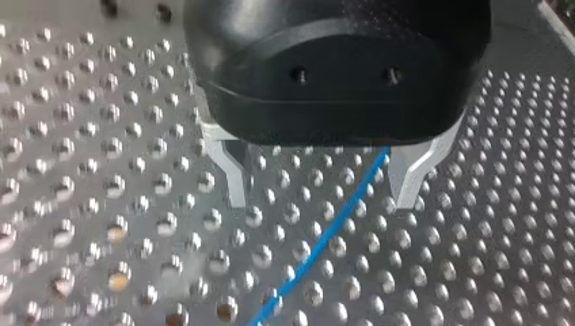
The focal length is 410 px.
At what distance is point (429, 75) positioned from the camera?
0.077 meters

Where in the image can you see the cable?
(326,235)

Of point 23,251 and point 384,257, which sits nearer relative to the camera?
point 23,251

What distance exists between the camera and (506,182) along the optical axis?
0.902 feet

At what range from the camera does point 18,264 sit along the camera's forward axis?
154mm

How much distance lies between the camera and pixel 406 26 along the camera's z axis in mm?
70

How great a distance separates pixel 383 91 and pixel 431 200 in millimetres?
178

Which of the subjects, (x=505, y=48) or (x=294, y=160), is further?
(x=505, y=48)

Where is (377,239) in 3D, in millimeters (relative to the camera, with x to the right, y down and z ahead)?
(45, 33, 215)

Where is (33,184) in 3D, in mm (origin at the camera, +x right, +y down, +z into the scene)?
(-108, 3, 172)

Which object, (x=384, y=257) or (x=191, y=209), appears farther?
(x=384, y=257)

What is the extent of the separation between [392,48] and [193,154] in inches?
5.86

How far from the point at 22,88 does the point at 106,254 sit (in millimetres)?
93

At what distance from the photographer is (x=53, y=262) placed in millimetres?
158

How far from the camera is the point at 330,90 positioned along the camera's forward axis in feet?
0.262

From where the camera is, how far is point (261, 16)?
7.2 cm

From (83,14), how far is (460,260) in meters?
0.248

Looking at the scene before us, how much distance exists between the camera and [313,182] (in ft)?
0.724
